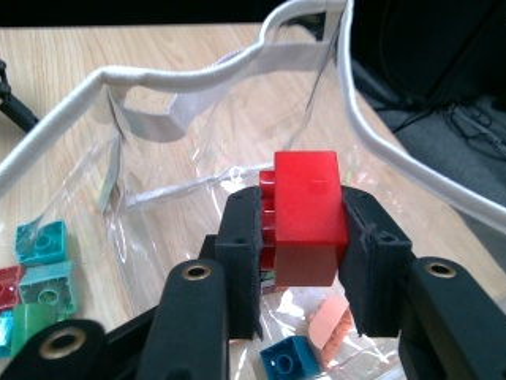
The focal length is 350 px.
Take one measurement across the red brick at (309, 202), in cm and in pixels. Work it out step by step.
True size ≈ 4.5 cm
Endpoints: (309, 151), (309, 285)
Size in pixels = 285 - 151 = 134 px
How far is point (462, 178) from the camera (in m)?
1.472
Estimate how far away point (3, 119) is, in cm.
35.2
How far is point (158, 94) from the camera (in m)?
0.425
